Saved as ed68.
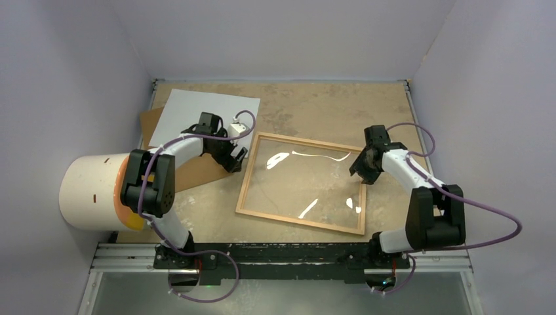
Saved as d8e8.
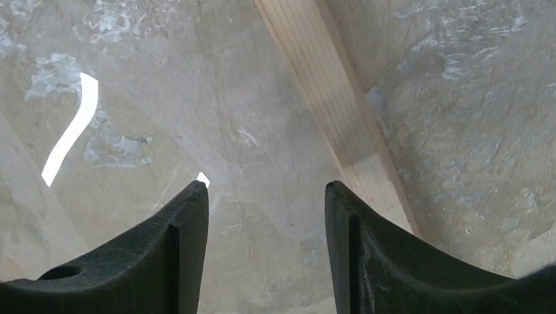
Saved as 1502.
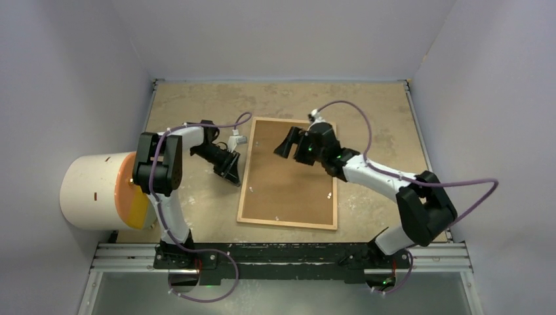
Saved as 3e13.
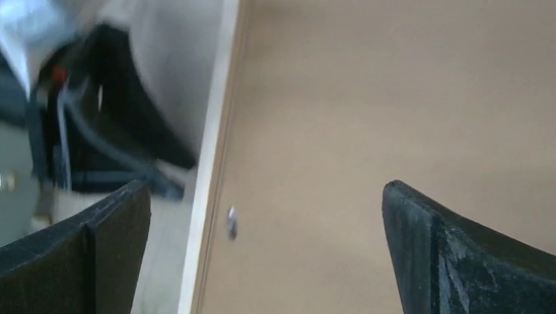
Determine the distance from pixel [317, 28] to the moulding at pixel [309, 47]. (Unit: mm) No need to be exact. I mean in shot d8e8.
6 millimetres.
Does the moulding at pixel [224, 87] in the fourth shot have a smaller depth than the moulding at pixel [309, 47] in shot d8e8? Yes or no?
No.
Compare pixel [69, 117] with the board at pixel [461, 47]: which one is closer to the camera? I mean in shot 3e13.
The board at pixel [461, 47].
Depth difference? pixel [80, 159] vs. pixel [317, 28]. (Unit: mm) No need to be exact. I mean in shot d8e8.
59 millimetres.
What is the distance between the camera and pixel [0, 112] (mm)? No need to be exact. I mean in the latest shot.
271 millimetres.
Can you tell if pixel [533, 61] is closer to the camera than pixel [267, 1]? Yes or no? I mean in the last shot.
Yes.
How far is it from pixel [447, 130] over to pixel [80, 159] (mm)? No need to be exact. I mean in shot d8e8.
158 millimetres.
